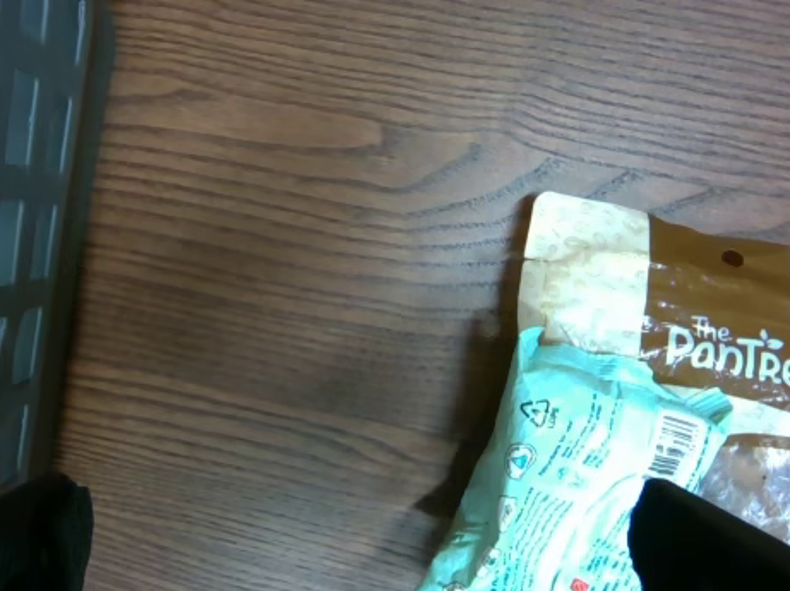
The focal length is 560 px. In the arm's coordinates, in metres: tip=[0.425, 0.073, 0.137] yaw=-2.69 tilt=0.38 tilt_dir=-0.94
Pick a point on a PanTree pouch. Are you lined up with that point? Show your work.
PanTree pouch: pixel (751, 317)
Spot straight below the gripper: (368, 360)
Offset right in the picture ≈ 0.136 m
Offset up in the picture ≈ 0.024 m
Picture right, in the arm's axes = (cos(yaw), sin(yaw)) = (cos(-2.69), sin(-2.69)) = (-0.900, -0.436)
Picture up, in the arm's axes = (-sin(yaw), cos(yaw)) = (0.436, -0.900)
Move = offset right × picture right + offset up × picture up = 0.136 × (-0.900, -0.436) + 0.024 × (0.436, -0.900) = (-0.112, -0.081) m
Target = tip + move = (0.425, 0.073) + (-0.112, -0.081) = (0.313, -0.008) m
Length of the move = √((-0.112)² + (-0.081)²) = 0.138 m
Lined up (within 0.02 m)? 0.138 ≥ 0.02, so no
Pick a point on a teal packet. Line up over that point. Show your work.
Teal packet: pixel (595, 430)
Spot straight below the gripper: (368, 360)
Offset right in the picture ≈ 0.075 m
Offset up in the picture ≈ -0.012 m
Picture right, in the arm's axes = (cos(yaw), sin(yaw)) = (cos(-2.69), sin(-2.69)) = (-0.900, -0.436)
Picture up, in the arm's axes = (-sin(yaw), cos(yaw)) = (0.436, -0.900)
Move = offset right × picture right + offset up × picture up = 0.075 × (-0.900, -0.436) + (-0.012) × (0.436, -0.900) = (-0.073, -0.022) m
Target = tip + move = (0.425, 0.073) + (-0.073, -0.022) = (0.352, 0.051) m
Length of the move = √((-0.073)² + (-0.022)²) = 0.076 m
Lined up before moving (within 0.02 m)? 0.076 ≥ 0.02, so no
